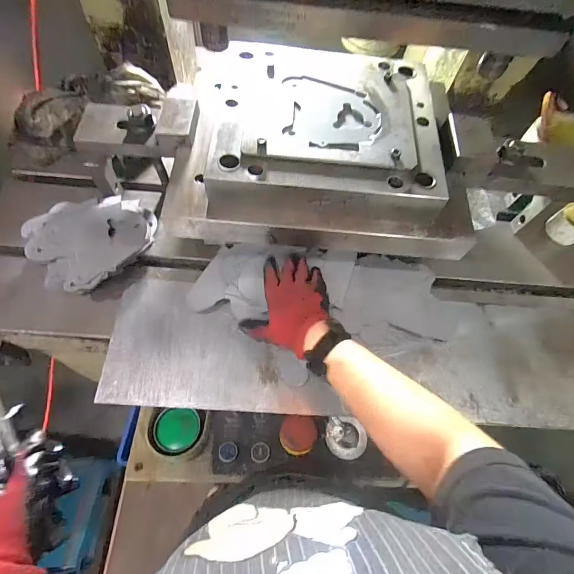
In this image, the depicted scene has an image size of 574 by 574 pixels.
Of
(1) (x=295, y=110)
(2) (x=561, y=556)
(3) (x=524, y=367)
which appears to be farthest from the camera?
(3) (x=524, y=367)

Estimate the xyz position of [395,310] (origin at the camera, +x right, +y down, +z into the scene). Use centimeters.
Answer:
(17.7, 3.8, 57.9)

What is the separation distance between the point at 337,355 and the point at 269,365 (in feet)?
0.59

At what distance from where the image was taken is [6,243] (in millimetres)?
703

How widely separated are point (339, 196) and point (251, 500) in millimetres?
376

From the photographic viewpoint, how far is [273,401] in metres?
0.54

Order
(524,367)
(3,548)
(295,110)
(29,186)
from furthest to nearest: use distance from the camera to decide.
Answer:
(29,186) → (524,367) → (295,110) → (3,548)

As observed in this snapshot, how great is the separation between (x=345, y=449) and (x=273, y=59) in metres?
0.63

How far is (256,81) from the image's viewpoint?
0.53 metres

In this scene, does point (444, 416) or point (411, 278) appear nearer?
point (444, 416)

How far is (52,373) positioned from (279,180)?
77.9 cm

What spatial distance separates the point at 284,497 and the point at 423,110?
550 mm

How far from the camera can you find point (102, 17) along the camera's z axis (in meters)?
0.70

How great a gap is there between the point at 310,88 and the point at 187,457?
59.3 cm

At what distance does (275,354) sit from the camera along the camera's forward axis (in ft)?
1.82

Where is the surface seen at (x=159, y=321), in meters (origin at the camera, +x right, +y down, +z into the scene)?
(-0.206, 0.056, 0.572)

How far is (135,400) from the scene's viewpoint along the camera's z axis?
20.35 inches

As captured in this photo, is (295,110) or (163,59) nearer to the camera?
(295,110)

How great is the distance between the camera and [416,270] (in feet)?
1.97

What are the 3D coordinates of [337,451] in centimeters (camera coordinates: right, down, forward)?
(8.1, 26.6, 57.3)

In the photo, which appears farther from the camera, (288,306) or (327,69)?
(327,69)

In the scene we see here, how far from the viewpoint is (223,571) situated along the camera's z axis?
0.759 ft

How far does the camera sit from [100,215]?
570 millimetres
